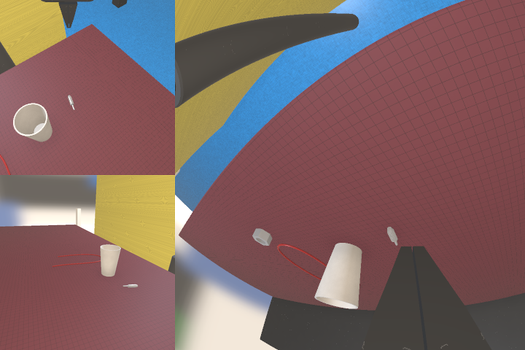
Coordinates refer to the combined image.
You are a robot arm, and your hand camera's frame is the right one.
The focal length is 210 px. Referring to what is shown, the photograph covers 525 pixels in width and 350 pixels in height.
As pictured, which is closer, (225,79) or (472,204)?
(472,204)

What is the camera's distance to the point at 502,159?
173 millimetres

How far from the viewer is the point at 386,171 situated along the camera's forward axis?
0.227 metres

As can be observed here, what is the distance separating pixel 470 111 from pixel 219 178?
1.310 ft

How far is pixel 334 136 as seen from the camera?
212mm

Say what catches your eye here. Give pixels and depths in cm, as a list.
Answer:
- nut (262, 236): 42.0 cm
- cup (341, 277): 31.4 cm
- plug (392, 235): 29.6 cm

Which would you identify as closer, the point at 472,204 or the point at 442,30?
the point at 442,30

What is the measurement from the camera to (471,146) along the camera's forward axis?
0.577 ft

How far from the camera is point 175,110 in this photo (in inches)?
19.46

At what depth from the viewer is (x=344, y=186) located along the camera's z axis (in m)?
0.262

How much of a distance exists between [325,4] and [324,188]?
0.838 meters

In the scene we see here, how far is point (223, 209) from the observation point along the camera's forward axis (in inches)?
16.78

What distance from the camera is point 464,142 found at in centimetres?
17.6

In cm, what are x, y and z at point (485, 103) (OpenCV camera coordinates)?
(11.4, -6.3, 14.4)

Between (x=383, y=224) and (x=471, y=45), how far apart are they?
0.836ft

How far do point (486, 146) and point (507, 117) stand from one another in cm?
3.7

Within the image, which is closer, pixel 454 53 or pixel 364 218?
pixel 454 53

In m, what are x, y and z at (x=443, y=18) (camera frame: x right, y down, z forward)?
(0.062, -0.116, 0.110)
